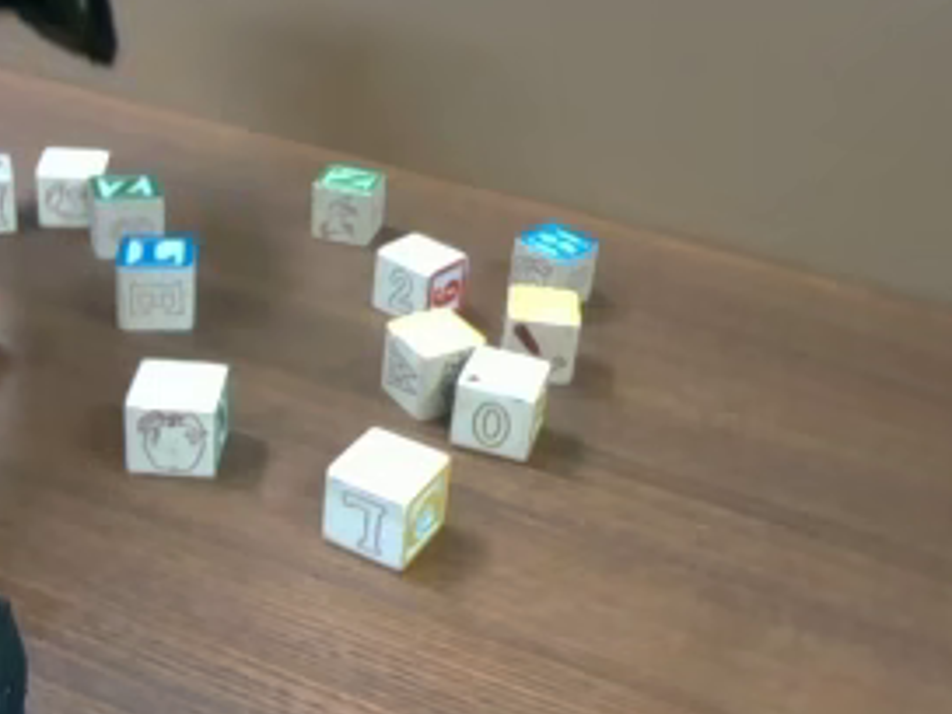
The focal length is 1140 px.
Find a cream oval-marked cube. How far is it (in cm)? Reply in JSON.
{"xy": [379, 509], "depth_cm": 35.8}
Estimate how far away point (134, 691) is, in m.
0.309
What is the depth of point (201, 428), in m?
0.382
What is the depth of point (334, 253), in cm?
55.7
